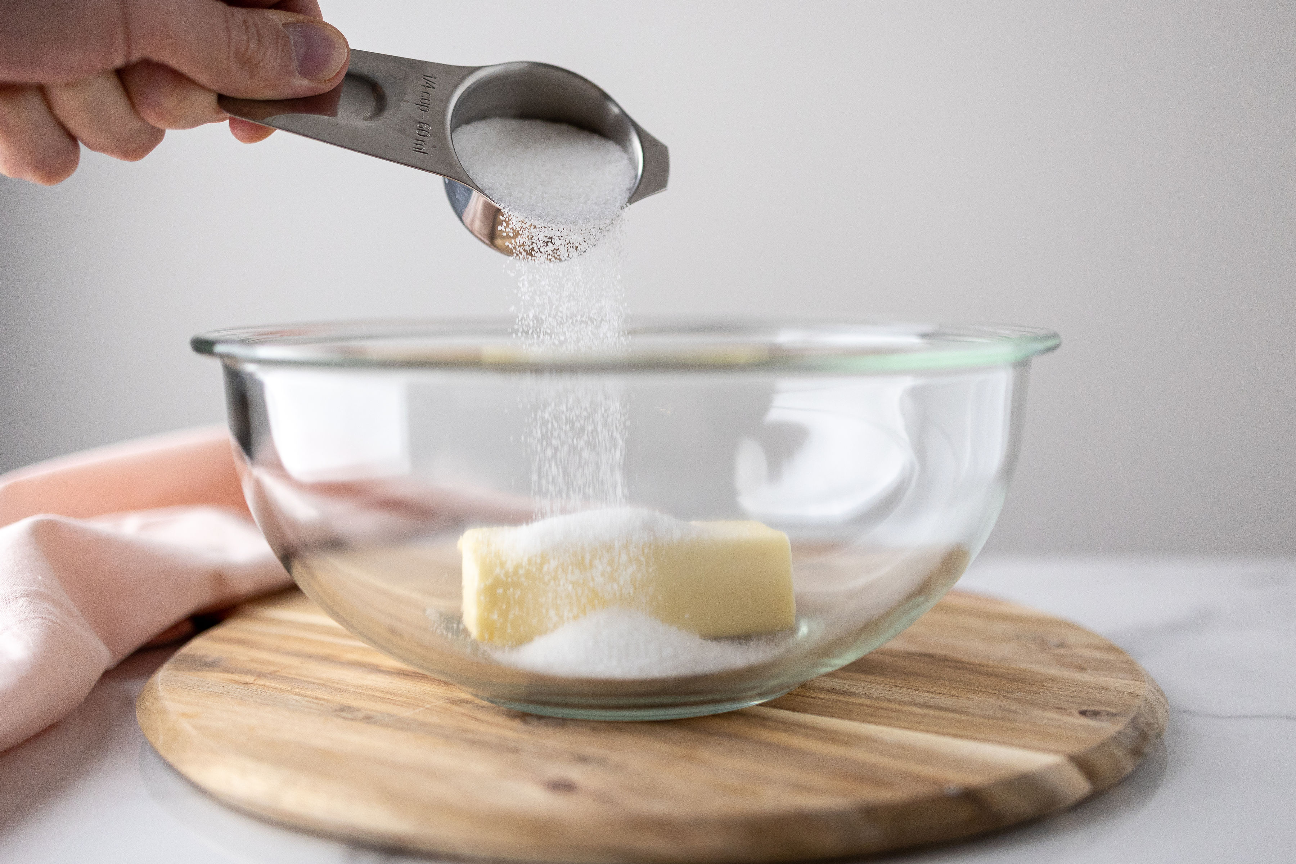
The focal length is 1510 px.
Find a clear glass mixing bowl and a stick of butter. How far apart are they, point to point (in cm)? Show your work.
Clear glass mixing bowl: pixel (640, 443), depth: about 40.5 cm
Stick of butter: pixel (625, 575), depth: about 41.2 cm
Offset across the image: about 3.6 cm
Depth offset = 41.2 - 40.5 = 0.7 cm
Straight-line distance = sqrt(offset across the image^2 + depth offset^2) = sqrt(3.6^2 + 0.7^2) = 3.7 cm
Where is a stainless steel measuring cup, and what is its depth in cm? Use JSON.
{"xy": [447, 104], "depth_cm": 51.5}
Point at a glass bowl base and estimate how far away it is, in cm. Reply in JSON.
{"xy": [634, 710], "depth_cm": 42.4}
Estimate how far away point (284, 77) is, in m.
0.487
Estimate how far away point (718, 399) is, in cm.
39.4
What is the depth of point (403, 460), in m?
0.412
